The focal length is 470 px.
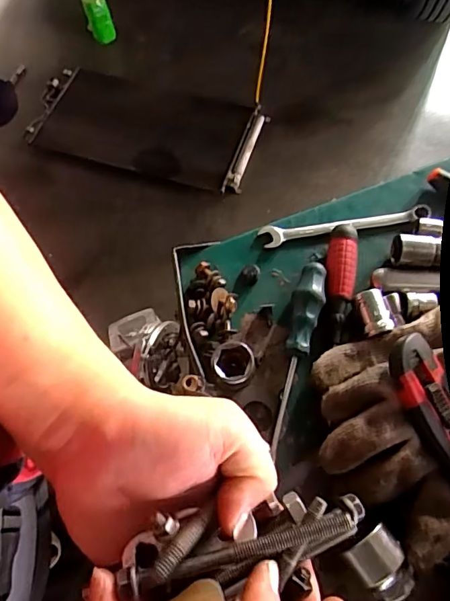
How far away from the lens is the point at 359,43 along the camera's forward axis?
62.93 inches

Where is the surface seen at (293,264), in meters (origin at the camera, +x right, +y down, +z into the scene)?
(0.064, -0.034, 0.440)

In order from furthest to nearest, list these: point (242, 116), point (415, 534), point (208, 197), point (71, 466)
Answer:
point (242, 116) > point (208, 197) > point (415, 534) > point (71, 466)

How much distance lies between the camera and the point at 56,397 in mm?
228

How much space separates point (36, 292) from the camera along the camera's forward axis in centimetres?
25.4

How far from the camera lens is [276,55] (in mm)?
1624

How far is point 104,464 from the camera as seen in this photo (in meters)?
0.217

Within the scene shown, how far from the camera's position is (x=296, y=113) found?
154.3 cm

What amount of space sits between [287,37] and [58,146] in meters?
0.862

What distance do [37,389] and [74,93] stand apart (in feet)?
5.553

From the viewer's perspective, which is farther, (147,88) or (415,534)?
(147,88)

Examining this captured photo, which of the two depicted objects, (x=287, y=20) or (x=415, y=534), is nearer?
(x=415, y=534)

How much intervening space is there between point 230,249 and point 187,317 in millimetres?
82

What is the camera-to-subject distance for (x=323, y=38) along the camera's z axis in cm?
159.0

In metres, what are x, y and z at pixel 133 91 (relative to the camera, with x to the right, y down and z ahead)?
(-0.324, -0.743, 1.673)

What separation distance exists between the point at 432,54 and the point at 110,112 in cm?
112.8

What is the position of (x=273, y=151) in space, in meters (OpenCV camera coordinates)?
(0.155, -0.480, 1.514)

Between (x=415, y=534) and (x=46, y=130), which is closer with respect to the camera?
(x=415, y=534)

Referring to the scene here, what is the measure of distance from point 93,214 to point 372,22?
1.116 m

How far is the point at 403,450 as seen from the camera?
1.067ft

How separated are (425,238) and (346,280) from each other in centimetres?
8.2

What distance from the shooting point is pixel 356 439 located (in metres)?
0.330

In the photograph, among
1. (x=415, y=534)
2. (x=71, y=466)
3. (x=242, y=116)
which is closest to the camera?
(x=71, y=466)
